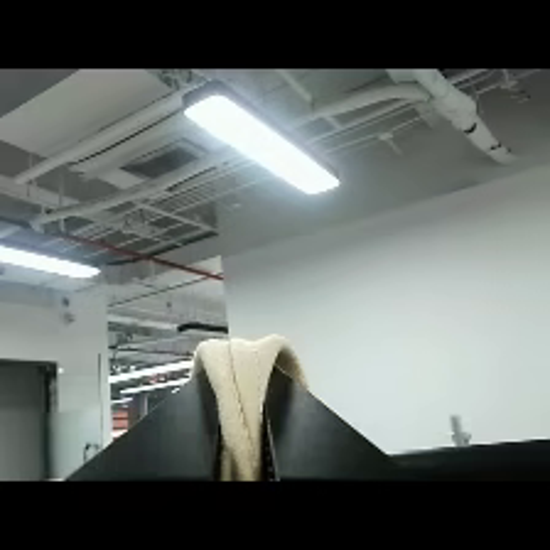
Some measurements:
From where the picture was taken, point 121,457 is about 0.147 m away.
